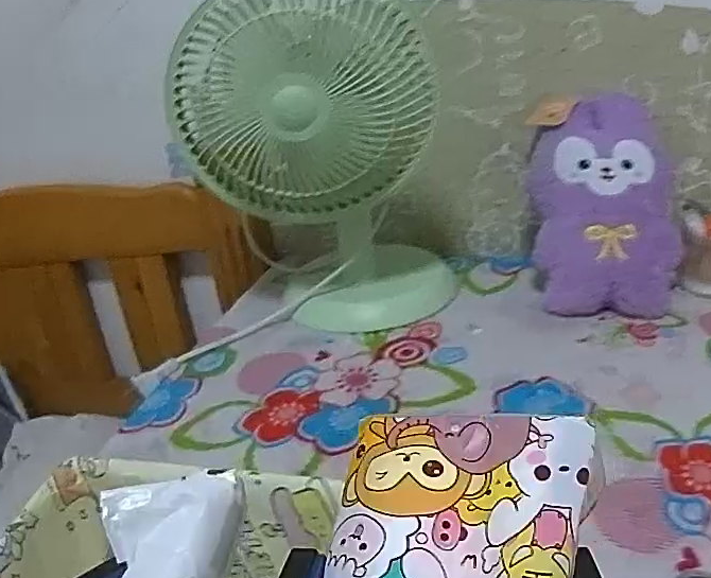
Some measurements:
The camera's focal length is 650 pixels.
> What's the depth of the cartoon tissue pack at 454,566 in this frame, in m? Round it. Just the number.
0.10
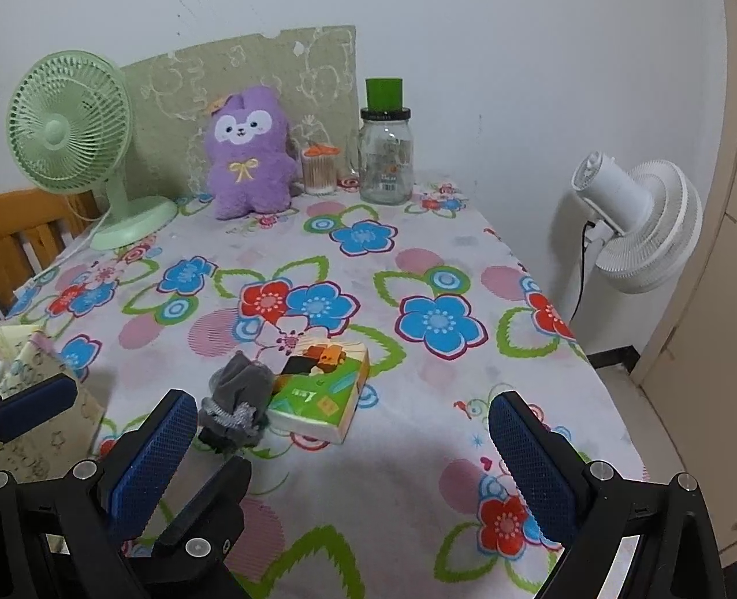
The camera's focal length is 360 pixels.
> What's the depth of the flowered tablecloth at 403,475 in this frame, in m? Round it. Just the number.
0.20
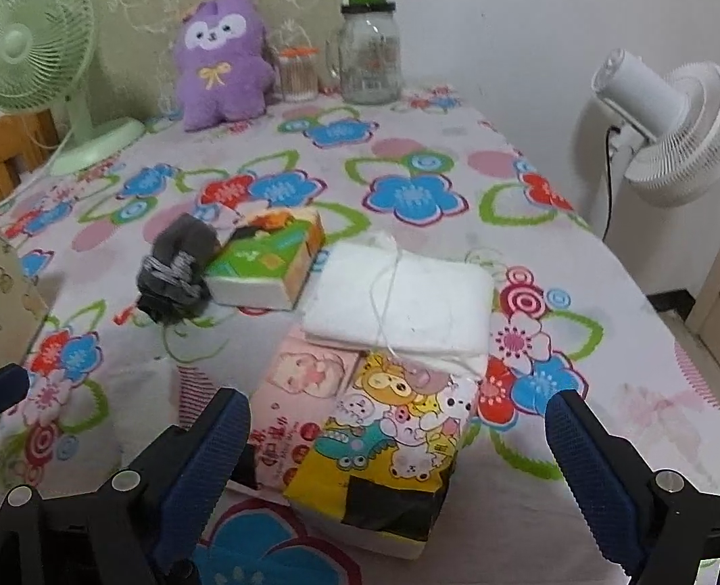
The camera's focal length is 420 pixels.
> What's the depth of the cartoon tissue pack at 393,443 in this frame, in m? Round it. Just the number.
0.14
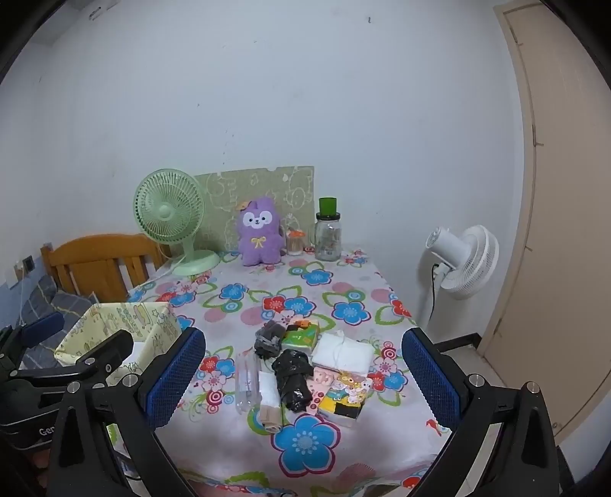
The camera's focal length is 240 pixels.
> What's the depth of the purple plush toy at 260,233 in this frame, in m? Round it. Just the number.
0.69
